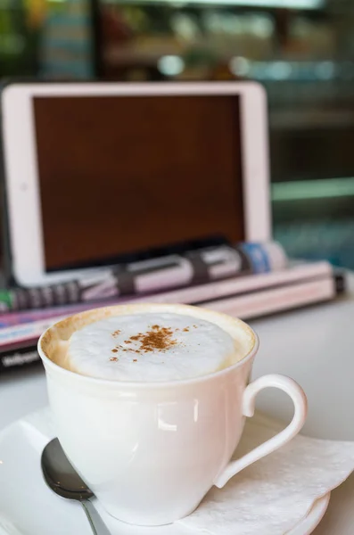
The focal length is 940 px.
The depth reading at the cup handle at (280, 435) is 0.39 m.
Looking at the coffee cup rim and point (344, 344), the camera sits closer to the coffee cup rim.
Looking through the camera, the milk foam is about 0.40 m away.
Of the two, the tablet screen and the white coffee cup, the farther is the tablet screen.
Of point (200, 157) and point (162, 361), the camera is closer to point (162, 361).
